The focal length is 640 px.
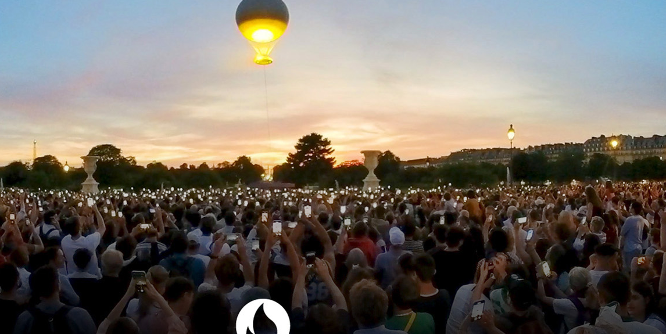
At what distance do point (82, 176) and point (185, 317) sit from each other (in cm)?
6804

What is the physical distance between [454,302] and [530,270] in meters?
2.54

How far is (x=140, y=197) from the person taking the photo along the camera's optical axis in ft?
77.5

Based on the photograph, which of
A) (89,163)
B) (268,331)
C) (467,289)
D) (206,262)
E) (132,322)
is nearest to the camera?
(132,322)

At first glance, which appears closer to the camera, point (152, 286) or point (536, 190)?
point (152, 286)

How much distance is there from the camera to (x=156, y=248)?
7998 mm

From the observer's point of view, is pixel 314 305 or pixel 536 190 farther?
pixel 536 190

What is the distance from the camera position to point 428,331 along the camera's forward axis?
15.5 feet

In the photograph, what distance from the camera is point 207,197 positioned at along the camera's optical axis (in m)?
26.5

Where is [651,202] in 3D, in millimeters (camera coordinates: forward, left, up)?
(19585, -9051, -985)

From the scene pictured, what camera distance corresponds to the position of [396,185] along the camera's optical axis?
181 ft

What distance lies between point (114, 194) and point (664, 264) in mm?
21506

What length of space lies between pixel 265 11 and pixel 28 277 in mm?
8805

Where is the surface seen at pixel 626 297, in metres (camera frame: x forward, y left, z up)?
(4.95, -2.10, -0.94)

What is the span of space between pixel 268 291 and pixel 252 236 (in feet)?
13.8

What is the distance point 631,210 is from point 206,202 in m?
11.1

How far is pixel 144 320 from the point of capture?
4.79 metres

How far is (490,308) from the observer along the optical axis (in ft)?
16.4

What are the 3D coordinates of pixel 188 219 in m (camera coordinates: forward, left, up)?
(10.91, 2.50, -0.90)

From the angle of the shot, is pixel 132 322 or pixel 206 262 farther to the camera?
pixel 206 262

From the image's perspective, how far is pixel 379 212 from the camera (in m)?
12.8

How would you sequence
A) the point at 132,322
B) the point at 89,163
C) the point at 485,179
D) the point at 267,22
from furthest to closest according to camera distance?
the point at 485,179
the point at 89,163
the point at 267,22
the point at 132,322

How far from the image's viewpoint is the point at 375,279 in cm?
576
